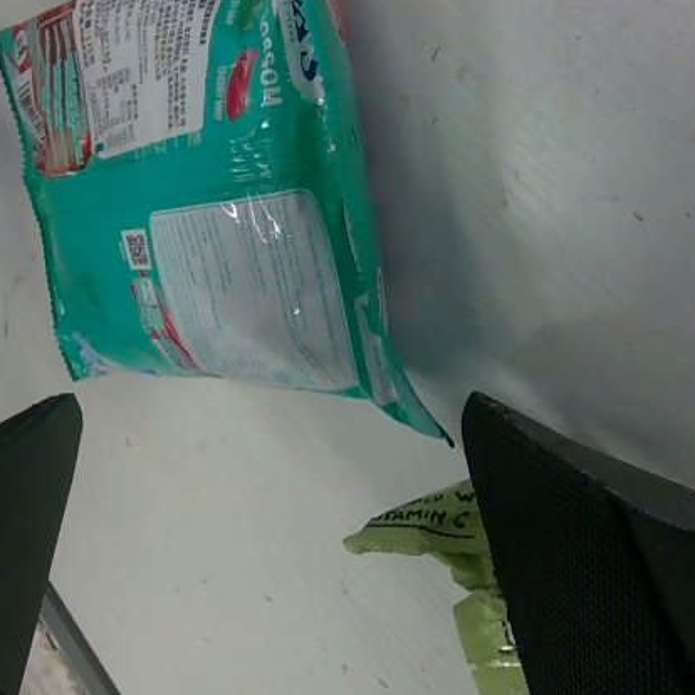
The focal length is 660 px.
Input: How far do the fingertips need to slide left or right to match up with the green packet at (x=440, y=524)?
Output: 1.4 inches to the right
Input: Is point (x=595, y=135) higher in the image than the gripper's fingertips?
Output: yes
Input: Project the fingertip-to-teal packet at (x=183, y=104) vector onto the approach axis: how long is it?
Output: 2.6 inches
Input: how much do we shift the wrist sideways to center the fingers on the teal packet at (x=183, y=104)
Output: 0.9 inches to the left
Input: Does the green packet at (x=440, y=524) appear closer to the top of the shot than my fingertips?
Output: no
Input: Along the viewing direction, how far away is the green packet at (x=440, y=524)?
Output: 5.4 inches
